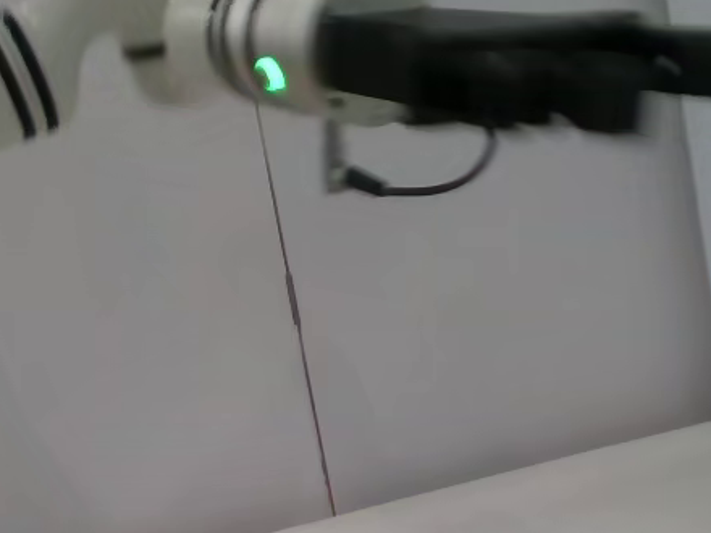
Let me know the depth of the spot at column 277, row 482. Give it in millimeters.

789 millimeters

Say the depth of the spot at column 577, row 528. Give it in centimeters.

66.9 centimeters

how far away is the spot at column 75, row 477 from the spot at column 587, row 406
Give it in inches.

16.7 inches

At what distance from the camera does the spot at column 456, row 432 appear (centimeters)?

81.5 centimeters

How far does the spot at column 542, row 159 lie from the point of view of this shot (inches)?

31.9 inches

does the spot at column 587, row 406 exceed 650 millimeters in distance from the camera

yep

